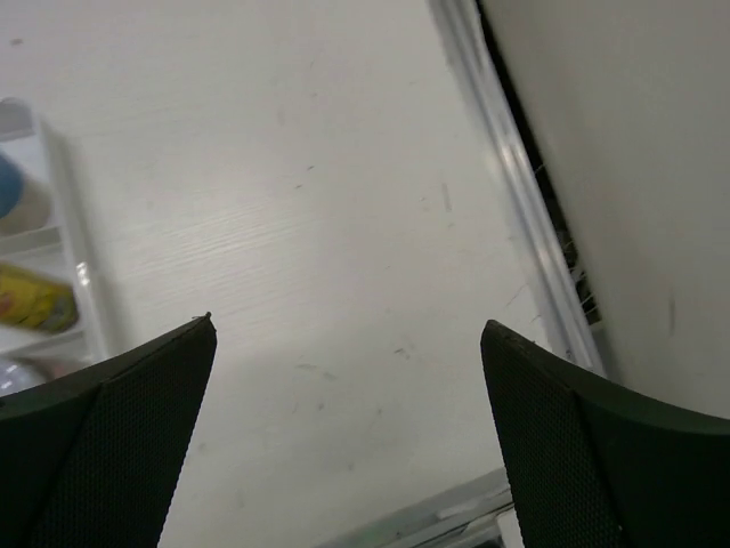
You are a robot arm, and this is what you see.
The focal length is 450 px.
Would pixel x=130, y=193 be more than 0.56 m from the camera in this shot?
Nope.
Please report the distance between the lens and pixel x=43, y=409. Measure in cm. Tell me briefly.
The camera sees pixel x=43, y=409 at a depth of 7.5 cm.
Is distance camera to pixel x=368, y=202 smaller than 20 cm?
Nope.
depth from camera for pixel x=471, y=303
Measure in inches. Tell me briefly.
Pixel x=471, y=303 sits 16.6 in from the camera.
